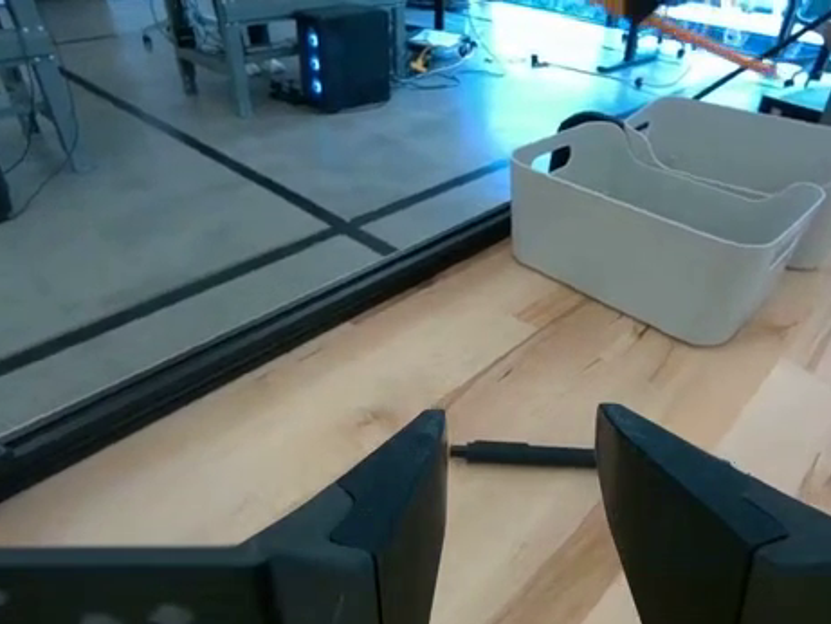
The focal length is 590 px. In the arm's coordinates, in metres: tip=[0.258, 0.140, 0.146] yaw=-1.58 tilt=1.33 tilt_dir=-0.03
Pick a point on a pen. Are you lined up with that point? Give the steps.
Pen: at (523, 457)
Where the gripper would land if it went straight down: below the image
Error right in the image ≈ 0.032 m
Error up in the image ≈ 0.131 m
Image right, in the arm's axes = (cos(yaw), sin(yaw)) = (cos(-1.58), sin(-1.58)) = (-0.009, -1.000)
Image up, in the arm's axes = (-sin(yaw), cos(yaw)) = (1.000, -0.009)
Move = error right × image right + error up × image up = 0.032 × (-0.009, -1.000) + 0.131 × (1.000, -0.009) = (0.131, -0.033) m
New position = tip + move = (0.258, 0.140) + (0.131, -0.033) = (0.389, 0.107) m
Distance to move = √(0.131² + (-0.033)²) = 0.135 m
Lined up (within 0.02 m)? 0.135 ≥ 0.02, so no
